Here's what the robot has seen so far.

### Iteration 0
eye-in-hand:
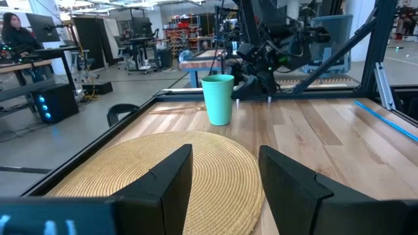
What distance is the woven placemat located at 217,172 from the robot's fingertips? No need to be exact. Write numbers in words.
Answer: twenty-eight centimetres

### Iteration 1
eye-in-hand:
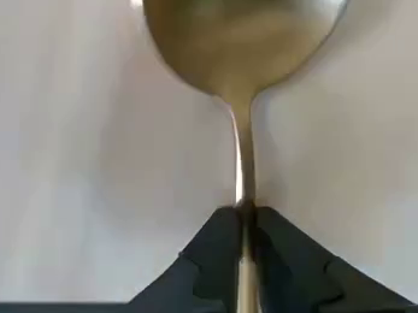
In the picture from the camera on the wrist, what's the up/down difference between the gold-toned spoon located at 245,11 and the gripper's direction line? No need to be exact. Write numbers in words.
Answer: up by six centimetres
